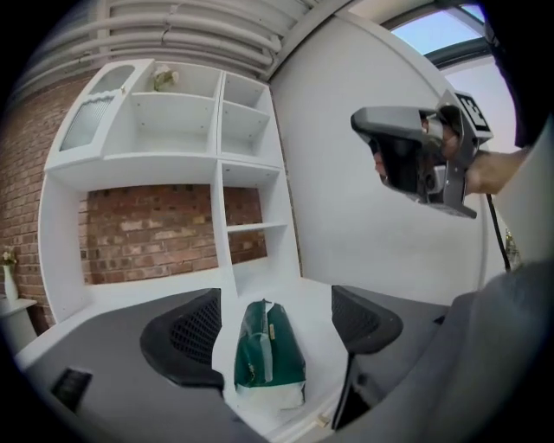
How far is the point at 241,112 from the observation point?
52.9 cm

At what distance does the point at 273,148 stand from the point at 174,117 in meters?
0.53

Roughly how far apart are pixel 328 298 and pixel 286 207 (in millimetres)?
387

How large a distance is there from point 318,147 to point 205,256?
95.4 centimetres

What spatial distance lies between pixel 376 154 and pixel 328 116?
2.685 ft

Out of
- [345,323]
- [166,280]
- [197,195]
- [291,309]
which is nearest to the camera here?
[345,323]

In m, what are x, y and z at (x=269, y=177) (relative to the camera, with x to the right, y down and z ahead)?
(-0.043, -0.217, 0.634)

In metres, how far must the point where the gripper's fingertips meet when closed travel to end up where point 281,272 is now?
0.52

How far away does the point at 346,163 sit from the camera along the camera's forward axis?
0.66m

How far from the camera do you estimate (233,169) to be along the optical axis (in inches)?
19.10

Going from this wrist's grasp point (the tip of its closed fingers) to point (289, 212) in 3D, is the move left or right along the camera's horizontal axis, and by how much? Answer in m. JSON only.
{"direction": "right", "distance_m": 0.042}

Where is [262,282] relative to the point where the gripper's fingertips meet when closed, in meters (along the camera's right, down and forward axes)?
(-0.071, 0.199, 0.393)

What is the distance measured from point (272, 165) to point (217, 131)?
0.867 feet

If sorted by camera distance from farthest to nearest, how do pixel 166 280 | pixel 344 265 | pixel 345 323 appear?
pixel 344 265
pixel 166 280
pixel 345 323

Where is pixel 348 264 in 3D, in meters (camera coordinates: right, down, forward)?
(0.416, 0.257, 0.699)

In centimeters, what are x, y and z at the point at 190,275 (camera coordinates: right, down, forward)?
(-42.1, 26.1, 52.8)

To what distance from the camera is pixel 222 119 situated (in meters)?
0.55

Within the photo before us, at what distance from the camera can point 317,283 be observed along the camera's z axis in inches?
17.68

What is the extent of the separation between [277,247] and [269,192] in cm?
27.8

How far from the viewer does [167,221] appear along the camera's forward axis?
533 millimetres

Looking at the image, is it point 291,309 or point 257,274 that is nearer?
point 291,309

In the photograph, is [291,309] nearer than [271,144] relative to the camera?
Yes

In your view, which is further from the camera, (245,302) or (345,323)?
(245,302)

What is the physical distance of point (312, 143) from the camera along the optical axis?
0.81 meters

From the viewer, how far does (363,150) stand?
568mm

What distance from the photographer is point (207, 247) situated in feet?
2.07

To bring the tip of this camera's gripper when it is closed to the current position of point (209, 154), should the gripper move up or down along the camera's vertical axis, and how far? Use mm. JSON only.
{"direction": "up", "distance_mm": 289}
